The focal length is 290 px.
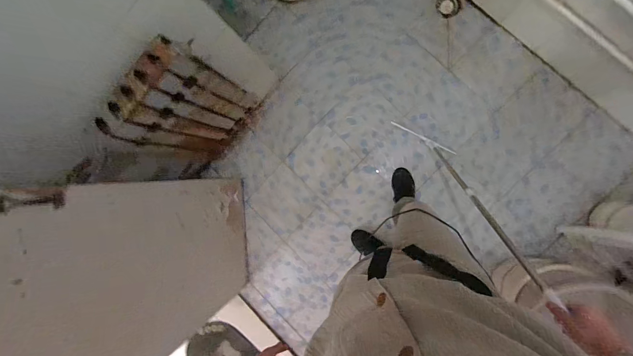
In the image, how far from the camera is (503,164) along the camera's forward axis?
142.2 cm

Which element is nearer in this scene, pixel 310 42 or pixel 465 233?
pixel 465 233

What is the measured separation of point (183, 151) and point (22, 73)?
59.5 centimetres

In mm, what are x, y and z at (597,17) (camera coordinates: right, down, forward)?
(986, -565, 1024)

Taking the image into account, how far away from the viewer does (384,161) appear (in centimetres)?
150.2

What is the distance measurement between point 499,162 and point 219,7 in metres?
1.635

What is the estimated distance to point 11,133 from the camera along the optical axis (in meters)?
0.616

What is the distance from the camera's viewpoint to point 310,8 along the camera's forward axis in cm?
160.7

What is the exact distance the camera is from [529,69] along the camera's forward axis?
1391mm

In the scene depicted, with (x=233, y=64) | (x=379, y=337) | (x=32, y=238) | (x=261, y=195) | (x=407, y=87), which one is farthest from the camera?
(x=261, y=195)

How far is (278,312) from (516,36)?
1806mm

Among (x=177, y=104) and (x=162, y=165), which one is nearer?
(x=177, y=104)

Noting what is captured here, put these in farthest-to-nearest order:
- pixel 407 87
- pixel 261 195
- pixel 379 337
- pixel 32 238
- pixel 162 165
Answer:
pixel 261 195 > pixel 407 87 > pixel 162 165 > pixel 32 238 > pixel 379 337

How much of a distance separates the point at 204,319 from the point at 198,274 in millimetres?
229

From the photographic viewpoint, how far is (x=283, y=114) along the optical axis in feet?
5.157

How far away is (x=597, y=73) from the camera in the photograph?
122.0 cm

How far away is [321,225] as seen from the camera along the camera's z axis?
155.6 cm

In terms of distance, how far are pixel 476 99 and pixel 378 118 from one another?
0.466m

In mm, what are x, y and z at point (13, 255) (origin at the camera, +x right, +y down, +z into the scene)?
(-587, 149, 564)

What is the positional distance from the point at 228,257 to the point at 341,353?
3.988 ft

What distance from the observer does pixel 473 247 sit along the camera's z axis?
1.423m

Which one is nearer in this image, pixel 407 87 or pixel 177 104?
pixel 177 104

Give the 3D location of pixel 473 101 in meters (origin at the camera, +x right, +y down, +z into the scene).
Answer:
(0.754, -0.369, 1.400)
